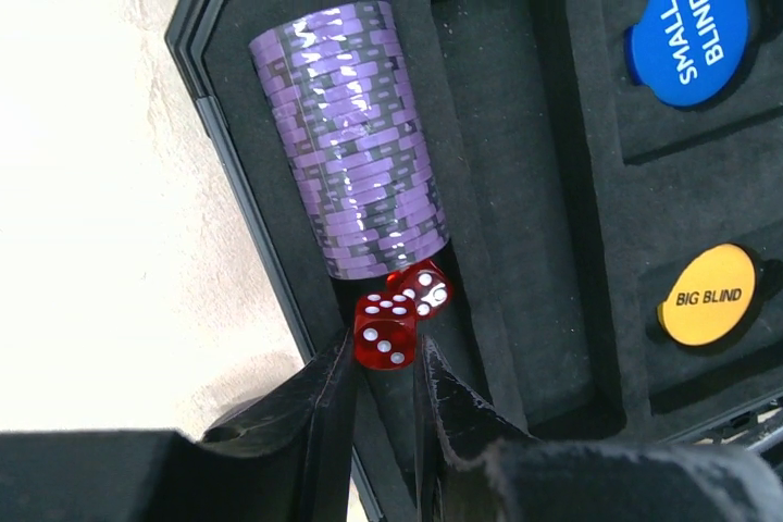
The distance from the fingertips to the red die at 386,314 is 16 millimeters.
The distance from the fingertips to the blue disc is 152 millimeters.
